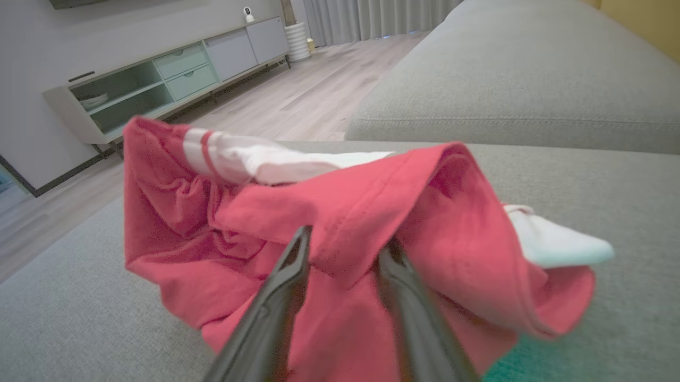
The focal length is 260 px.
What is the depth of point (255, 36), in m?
2.381
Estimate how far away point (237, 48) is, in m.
2.247
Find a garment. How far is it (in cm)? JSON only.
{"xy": [211, 226], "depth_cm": 16.6}
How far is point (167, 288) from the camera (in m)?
0.137
